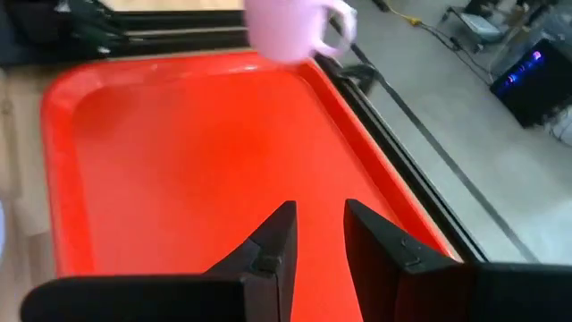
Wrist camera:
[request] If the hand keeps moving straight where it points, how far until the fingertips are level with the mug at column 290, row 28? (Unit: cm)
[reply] 21.0
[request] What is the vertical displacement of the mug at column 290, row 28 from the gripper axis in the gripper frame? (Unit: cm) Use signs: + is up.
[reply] 7.8
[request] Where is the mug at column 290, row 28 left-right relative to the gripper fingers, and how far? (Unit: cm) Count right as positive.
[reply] -1.3
